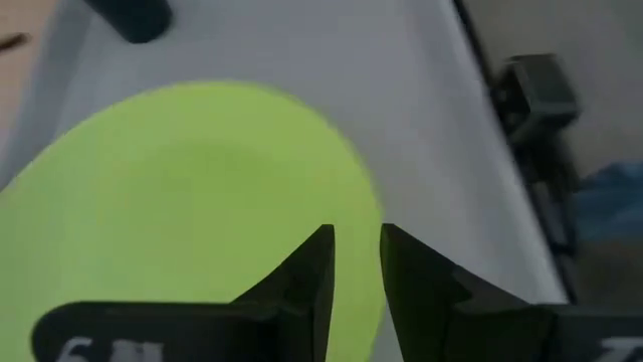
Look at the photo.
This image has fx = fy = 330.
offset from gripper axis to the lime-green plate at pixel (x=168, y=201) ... left 4.8 in, then down 1.4 in
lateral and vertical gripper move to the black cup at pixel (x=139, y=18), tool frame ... left 6.8 in, then up 3.7 in
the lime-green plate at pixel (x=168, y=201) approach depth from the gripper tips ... 4.7 in
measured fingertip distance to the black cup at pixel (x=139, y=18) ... 11.5 in
